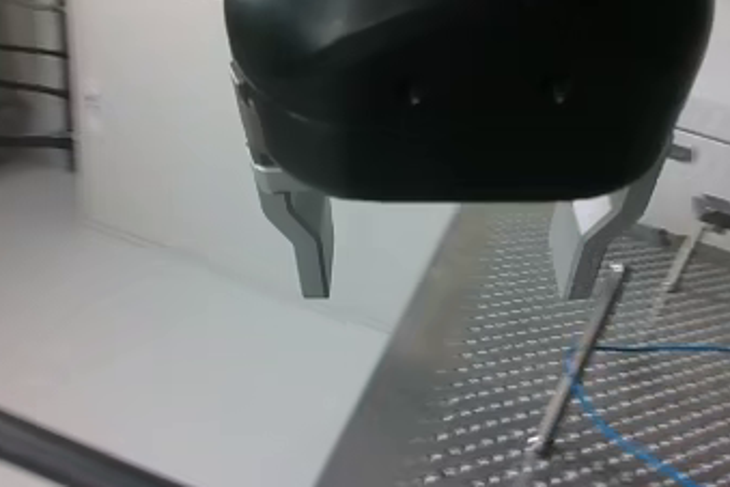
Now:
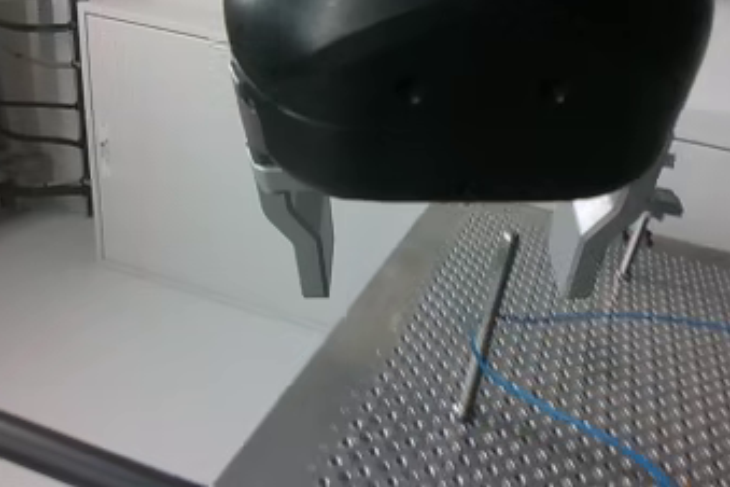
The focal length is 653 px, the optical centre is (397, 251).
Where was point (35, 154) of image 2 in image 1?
[13, 101]
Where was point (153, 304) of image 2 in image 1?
[139, 270]
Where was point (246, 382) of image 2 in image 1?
[238, 357]
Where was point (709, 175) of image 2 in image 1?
[728, 173]
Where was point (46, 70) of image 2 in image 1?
[23, 10]
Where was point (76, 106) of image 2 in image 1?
[60, 53]
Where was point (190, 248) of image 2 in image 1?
[180, 213]
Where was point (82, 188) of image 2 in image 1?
[63, 140]
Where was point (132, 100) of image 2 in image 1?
[125, 53]
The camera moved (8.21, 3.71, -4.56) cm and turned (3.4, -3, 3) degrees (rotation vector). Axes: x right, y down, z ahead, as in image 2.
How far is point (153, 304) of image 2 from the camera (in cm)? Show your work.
Match in image 1: (139, 270)
Lens distortion: small
Without the rotation = (139, 270) rotated by (-3.4, 3, -3) degrees = (179, 321)
Shift in x = 179 - 153 = 26 px
Pixels from centre = 179 - 397 = -218 px
Depth = (focal length * move right - pixels from centre * move ahead) / shift = (653 * 8.21 - (-218) * (-4.56)) / 26 = (5361.13 - 994.08) / 26 = 4367.05 / 26 = 168.0 cm
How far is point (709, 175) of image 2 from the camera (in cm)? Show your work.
Match in image 1: (728, 173)
Lens distortion: small
Without the rotation = (728, 173) rotated by (-3.4, 3, -3) degrees = (766, 192)
Shift in x = 766 - 709 = 57 px
Pixels from centre = 766 - 397 = 369 px
Depth = (focal length * move right - pixels from centre * move ahead) / shift = (653 * 8.21 - 369 * (-4.56)) / 57 = (5361.13 - (-1682.64)) / 57 = 7043.77 / 57 = 123.6 cm
